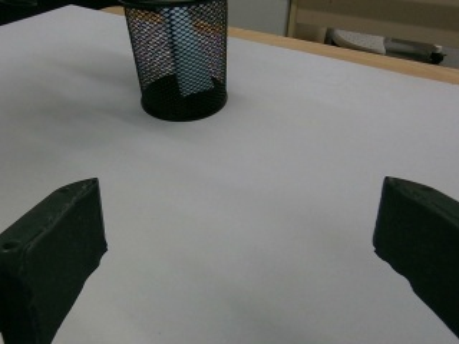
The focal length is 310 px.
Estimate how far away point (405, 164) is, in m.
0.226
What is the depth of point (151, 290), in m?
0.160
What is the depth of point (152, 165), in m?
0.233
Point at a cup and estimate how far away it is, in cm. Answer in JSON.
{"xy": [177, 29], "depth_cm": 22.3}
